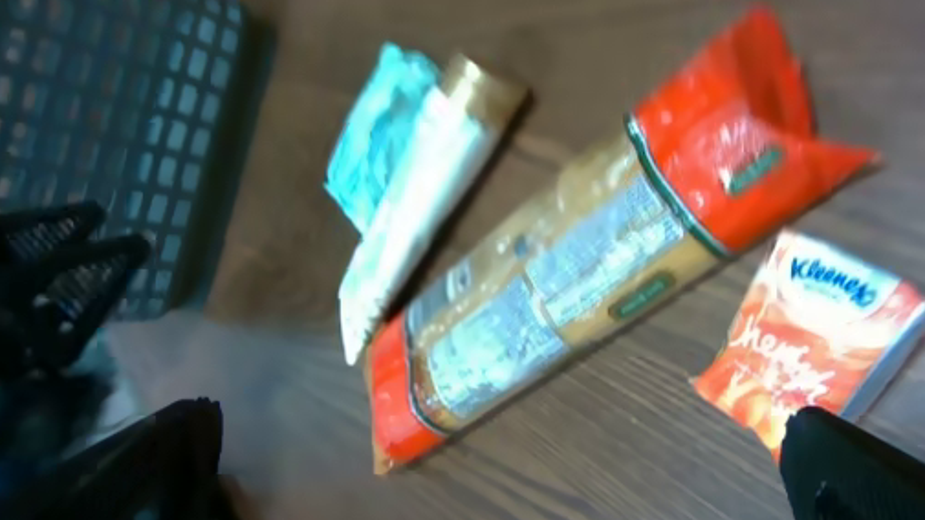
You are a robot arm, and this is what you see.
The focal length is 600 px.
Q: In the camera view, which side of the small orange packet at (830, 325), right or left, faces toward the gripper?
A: Left.
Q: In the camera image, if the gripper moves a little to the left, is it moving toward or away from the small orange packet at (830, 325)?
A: Away from.
